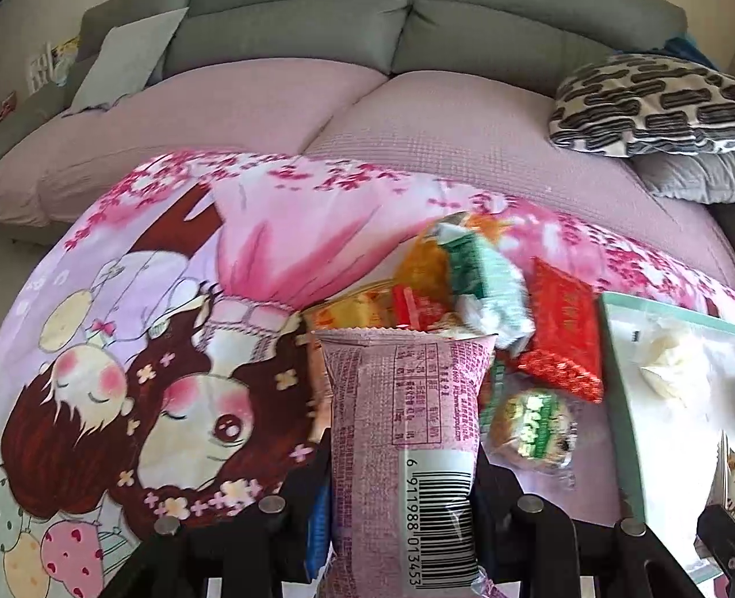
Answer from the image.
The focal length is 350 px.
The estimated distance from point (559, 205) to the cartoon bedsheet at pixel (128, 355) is 45.9 centimeters.
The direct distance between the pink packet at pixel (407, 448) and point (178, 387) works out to 18.8 centimeters.
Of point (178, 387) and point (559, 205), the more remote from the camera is point (559, 205).
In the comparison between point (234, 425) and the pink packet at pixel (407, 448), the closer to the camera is the pink packet at pixel (407, 448).
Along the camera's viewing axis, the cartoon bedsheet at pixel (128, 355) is 21.7 centimeters out.
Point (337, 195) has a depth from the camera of 33.4 centimeters.
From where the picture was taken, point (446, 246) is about 20.7 centimeters away.
